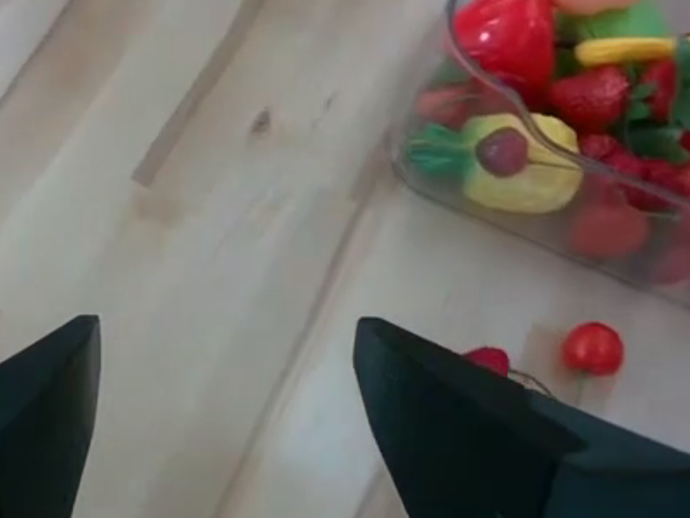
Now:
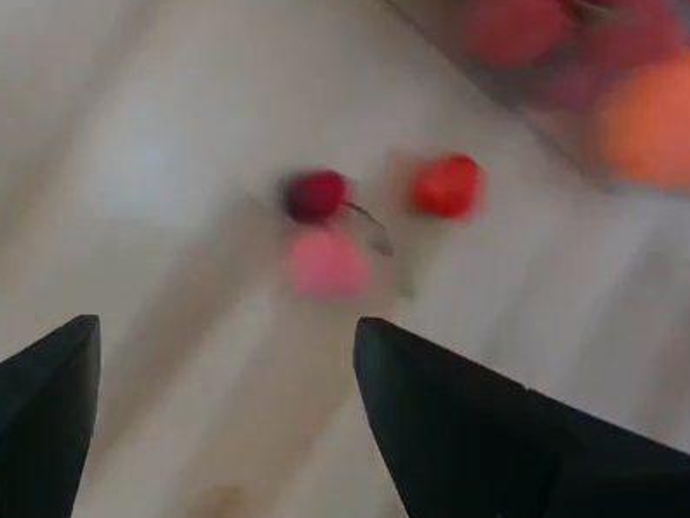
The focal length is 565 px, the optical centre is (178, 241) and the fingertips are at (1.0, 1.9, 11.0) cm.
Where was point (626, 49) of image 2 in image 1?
out of view
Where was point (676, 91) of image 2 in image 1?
out of view
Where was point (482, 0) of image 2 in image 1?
[575, 219]
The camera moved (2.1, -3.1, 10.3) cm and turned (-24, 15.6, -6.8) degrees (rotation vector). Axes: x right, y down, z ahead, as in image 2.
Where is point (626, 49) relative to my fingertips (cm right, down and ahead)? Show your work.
In image 1: out of view, so can't triangulate
Depth ≈ 19.9 cm
Right of the camera ≈ 16.0 cm
Down from the camera ≈ -6.9 cm
From the fingertips = (right, down, depth) - fingertips = (16.0, -6.9, 19.9) - (1.0, 1.9, 11.0) = (15.0, -8.8, 8.9) cm
If I closed now, would that point be between the fingertips? no
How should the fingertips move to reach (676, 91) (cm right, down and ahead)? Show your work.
In image 1: out of view, so can't triangulate
Depth ≈ 20.2 cm
Right of the camera ≈ 18.1 cm
Down from the camera ≈ -5.5 cm
From the fingertips = (right, down, depth) - fingertips = (18.1, -5.5, 20.2) - (1.0, 1.9, 11.0) = (17.1, -7.4, 9.2) cm
If I closed now, would that point be between the fingertips? no
